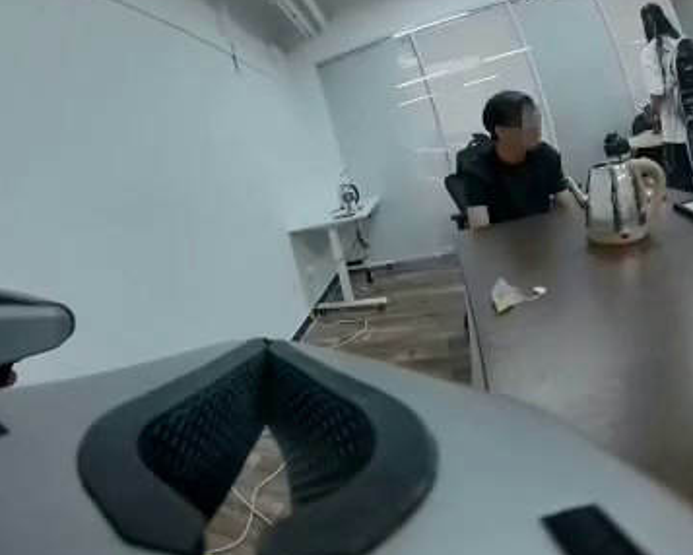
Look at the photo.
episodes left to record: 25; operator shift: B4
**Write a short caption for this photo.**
Kettle and tea bag on an office table

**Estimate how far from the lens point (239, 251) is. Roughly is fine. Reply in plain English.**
Estimated at 1.6 meters.

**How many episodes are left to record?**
25 episodes

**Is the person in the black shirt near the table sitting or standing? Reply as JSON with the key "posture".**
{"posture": "sitting"}

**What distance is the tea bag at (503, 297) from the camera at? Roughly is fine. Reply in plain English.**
Roughly 0.6 meters.

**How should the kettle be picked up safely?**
Grip it by its handle and keep it upright, in case there is hot water inside.

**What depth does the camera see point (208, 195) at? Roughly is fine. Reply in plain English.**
About 1.4 meters.

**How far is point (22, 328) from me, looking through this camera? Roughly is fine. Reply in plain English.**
I'd say 0.1 meters.

